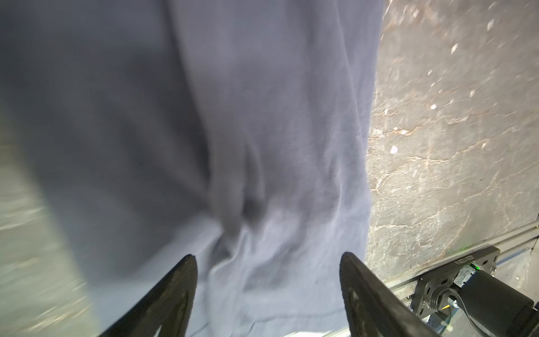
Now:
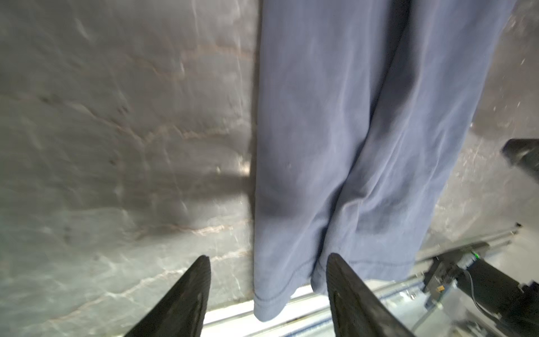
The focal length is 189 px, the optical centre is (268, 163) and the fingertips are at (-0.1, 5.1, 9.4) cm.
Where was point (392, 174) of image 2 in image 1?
[285, 217]
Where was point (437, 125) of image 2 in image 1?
[323, 154]
